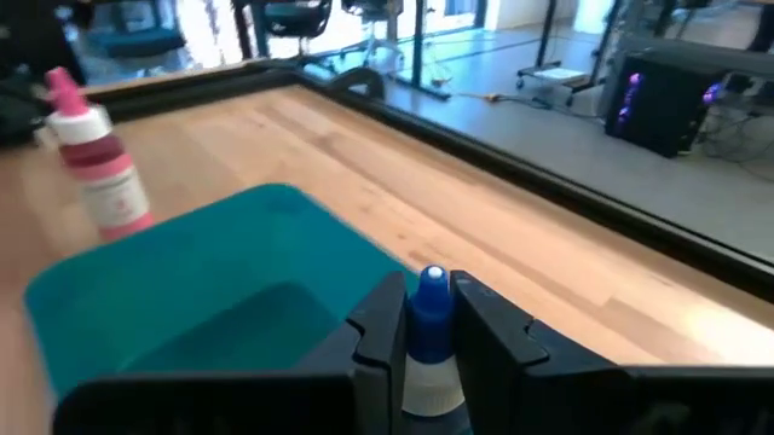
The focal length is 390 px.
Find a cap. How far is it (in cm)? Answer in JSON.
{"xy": [431, 302], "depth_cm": 8.9}
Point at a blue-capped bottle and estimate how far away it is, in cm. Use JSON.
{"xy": [433, 399], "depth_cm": 9.2}
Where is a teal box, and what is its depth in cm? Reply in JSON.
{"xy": [219, 294], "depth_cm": 23.0}
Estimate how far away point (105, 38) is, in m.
2.46
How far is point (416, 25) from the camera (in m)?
3.01
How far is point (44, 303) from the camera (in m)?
0.15
